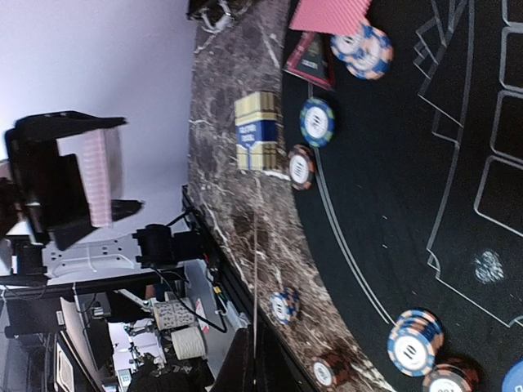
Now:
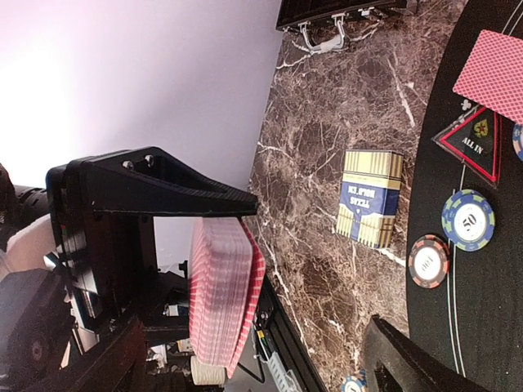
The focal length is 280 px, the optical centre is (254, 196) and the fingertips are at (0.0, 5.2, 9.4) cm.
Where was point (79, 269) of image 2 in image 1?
[26, 192]
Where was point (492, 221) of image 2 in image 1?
[330, 115]
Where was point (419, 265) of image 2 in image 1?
[294, 173]
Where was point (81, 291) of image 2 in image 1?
[28, 208]
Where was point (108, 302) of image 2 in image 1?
[48, 216]
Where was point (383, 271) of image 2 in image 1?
[278, 190]
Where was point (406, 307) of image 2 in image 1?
[298, 215]
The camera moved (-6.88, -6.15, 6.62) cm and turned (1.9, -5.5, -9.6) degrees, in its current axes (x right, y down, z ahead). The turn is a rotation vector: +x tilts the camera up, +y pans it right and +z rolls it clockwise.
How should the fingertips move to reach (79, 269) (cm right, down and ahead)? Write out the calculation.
In image 1: (26, 192)
Lens distortion: too large to triangulate
Estimated depth ≈ 11.9 cm
Right of the camera ≈ -8.8 cm
Down from the camera ≈ 3.7 cm
Offset = (right, down, depth) − fingertips = (-8.8, 3.7, 11.9) − (0.0, 5.2, 9.4) = (-8.8, -1.5, 2.5) cm
Would closing now pinch that exact spot? no
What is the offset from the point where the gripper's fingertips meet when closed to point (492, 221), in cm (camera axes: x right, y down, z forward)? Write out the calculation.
In image 1: (330, 115)
Lens distortion: too large to triangulate
Estimated depth ≈ 13.9 cm
Right of the camera ≈ 15.9 cm
Down from the camera ≈ 1.7 cm
Offset = (right, down, depth) − fingertips = (15.9, 1.7, 13.9) − (0.0, 5.2, 9.4) = (15.9, -3.5, 4.5) cm
Would closing now pinch that exact spot? no
